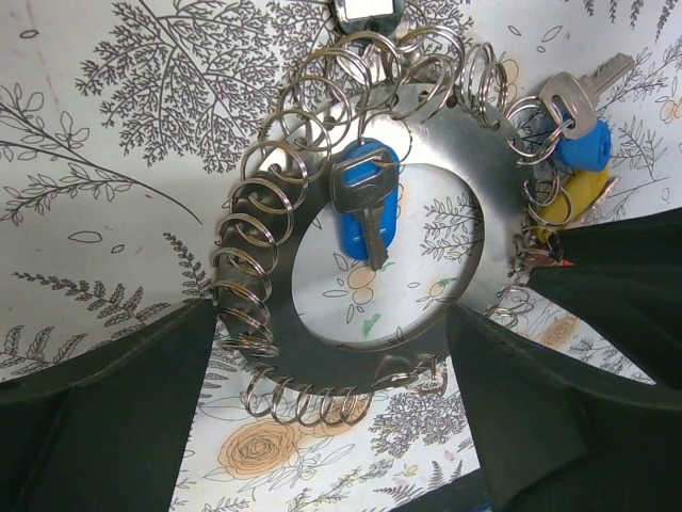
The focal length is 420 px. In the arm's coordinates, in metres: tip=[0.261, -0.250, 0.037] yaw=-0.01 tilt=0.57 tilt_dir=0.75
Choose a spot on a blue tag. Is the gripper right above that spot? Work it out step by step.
Blue tag: pixel (354, 245)
Where the gripper would land: (308, 284)
Offset right in the picture ~ 0.017 m
Offset up in the picture ~ 0.016 m
Picture right, in the arm's axes = (cos(yaw), sin(yaw)) = (cos(-0.01), sin(-0.01)) = (1.000, -0.010)
Picture up, in the arm's axes = (-sin(yaw), cos(yaw)) = (0.010, 1.000)
Move = offset right * picture right + offset up * picture up = 0.017 * (1.000, -0.010) + 0.016 * (0.010, 1.000) = (0.017, 0.016) m
Target = tip + move = (0.261, -0.250) + (0.017, 0.016) = (0.278, -0.234) m
Length of the move = sqrt(0.017**2 + 0.016**2) = 0.023 m
Lined up (within 0.02 m)? 0.023 >= 0.02, so no
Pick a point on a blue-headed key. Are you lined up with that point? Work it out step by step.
Blue-headed key: pixel (363, 181)
Where the gripper would land: (308, 284)
Offset right in the picture ~ 0.017 m
Offset up in the picture ~ 0.043 m
Picture right, in the arm's axes = (cos(yaw), sin(yaw)) = (cos(-0.01), sin(-0.01)) = (1.000, -0.010)
Picture up, in the arm's axes = (-sin(yaw), cos(yaw)) = (0.010, 1.000)
Move = offset right * picture right + offset up * picture up = 0.017 * (1.000, -0.010) + 0.043 * (0.010, 1.000) = (0.017, 0.043) m
Target = tip + move = (0.261, -0.250) + (0.017, 0.043) = (0.278, -0.207) m
Length of the move = sqrt(0.017**2 + 0.043**2) = 0.046 m
Lined up (within 0.02 m)? 0.046 >= 0.02, so no
